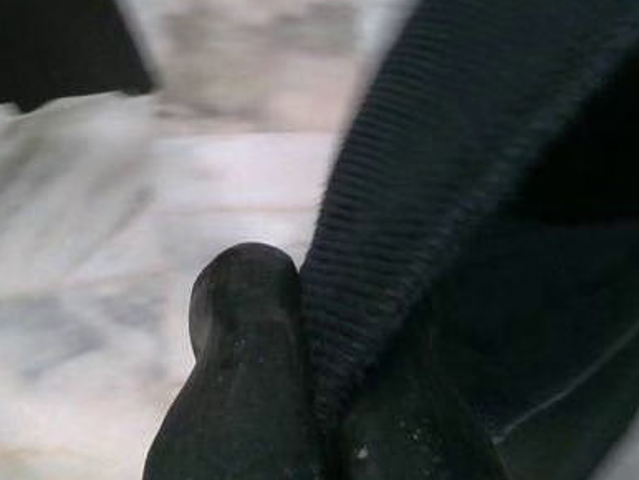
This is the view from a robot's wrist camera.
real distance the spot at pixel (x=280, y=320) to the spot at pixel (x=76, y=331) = 79 cm
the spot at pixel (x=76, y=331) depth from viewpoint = 79 cm
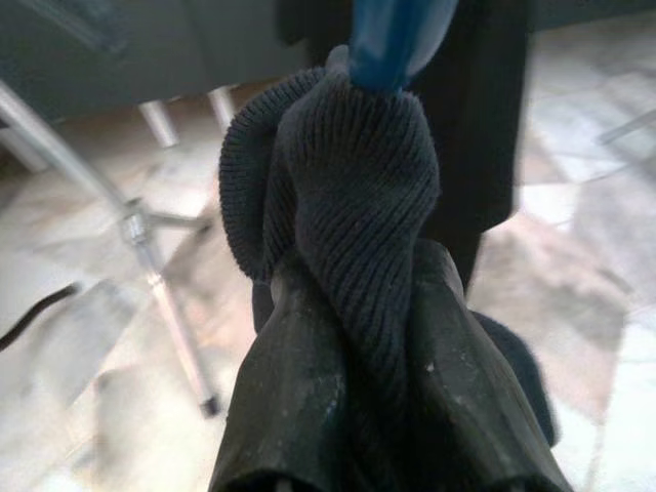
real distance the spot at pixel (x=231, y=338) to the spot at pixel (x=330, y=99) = 80 cm
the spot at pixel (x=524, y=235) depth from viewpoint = 88 cm
